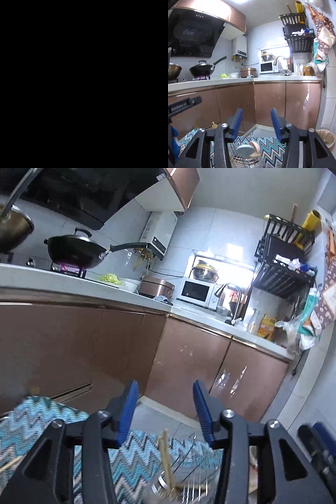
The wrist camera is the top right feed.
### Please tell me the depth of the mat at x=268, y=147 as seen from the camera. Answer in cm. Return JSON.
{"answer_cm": 27.6}

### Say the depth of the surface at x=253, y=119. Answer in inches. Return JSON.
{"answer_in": 44.0}

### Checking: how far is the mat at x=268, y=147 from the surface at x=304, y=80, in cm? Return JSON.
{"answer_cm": 79.2}

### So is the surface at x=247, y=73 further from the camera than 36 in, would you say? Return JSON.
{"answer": true}

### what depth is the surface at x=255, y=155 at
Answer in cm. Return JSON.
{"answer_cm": 13.7}

